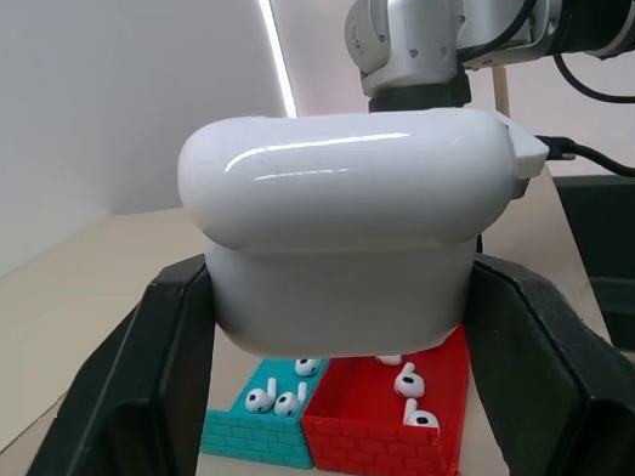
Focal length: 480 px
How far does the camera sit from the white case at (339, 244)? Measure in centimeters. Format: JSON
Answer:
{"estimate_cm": 7.7}
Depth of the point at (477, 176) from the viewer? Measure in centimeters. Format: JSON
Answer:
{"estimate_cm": 7.2}
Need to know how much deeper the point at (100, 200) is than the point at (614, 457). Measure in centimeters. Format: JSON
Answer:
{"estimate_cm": 81.2}
